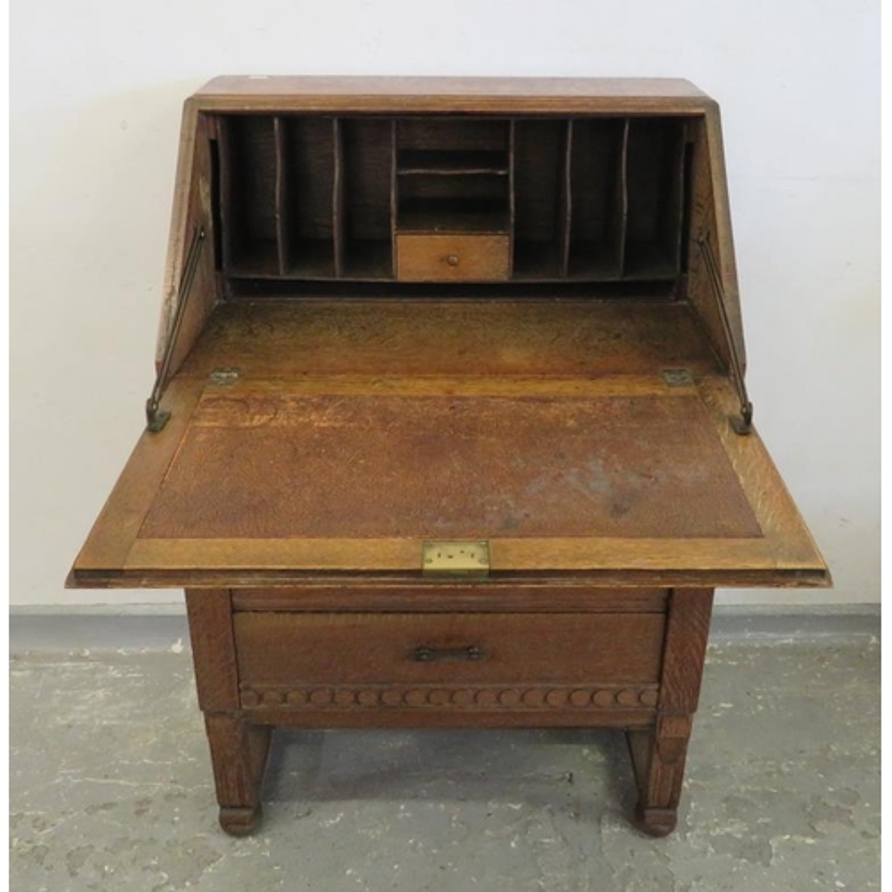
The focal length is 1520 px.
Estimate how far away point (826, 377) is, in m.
2.456
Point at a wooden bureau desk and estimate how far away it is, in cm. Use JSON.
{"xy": [450, 414], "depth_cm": 193.8}
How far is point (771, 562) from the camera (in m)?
1.712
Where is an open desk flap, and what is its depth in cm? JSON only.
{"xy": [450, 457], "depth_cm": 185.5}
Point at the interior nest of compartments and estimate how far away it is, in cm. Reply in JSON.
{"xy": [452, 189], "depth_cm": 220.4}
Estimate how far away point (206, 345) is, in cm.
208.7
